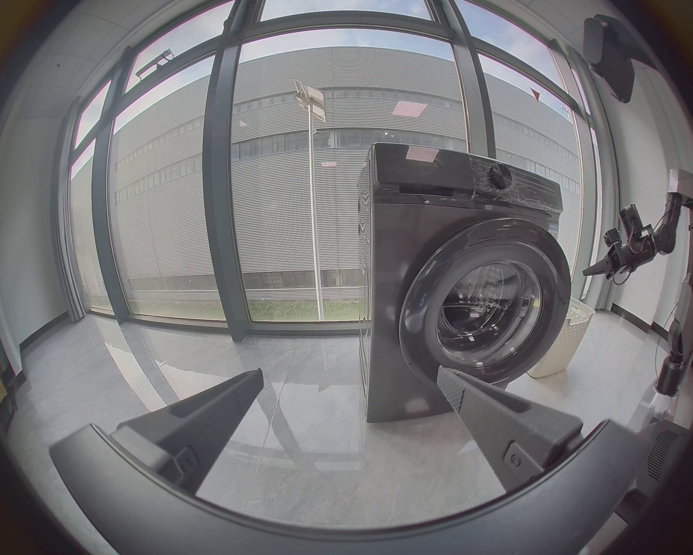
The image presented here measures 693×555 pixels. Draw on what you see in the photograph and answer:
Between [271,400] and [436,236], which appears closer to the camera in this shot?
[436,236]

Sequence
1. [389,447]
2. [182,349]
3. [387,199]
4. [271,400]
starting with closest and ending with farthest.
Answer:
[387,199]
[389,447]
[271,400]
[182,349]

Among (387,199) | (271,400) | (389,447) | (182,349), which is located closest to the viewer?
(387,199)

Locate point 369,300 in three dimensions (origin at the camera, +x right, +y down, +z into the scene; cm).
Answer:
(5.8, 5.6, 44.0)

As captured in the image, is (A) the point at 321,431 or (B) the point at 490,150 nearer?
(A) the point at 321,431

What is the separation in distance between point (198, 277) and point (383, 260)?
1.25 meters

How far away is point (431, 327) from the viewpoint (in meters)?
0.40

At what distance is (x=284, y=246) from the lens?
3.334 ft

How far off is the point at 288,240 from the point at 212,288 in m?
0.63

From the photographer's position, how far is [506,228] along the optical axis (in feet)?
1.16

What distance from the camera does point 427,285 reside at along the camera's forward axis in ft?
1.20

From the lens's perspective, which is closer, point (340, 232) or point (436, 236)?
point (436, 236)

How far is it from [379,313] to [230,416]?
373 millimetres

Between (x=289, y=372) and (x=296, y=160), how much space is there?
1.07 meters

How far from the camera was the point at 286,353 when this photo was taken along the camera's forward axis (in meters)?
0.96

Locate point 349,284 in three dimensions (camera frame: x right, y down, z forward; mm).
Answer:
(25, 48, 1085)

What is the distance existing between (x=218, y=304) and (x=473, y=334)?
4.552 feet

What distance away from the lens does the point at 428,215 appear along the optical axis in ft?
1.14

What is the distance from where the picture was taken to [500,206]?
0.33 metres

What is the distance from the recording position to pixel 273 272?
3.481ft

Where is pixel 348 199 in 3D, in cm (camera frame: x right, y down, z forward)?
(1.8, -40.3, 94.2)

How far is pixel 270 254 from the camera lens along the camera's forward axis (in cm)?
103.0

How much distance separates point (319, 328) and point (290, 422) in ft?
1.92
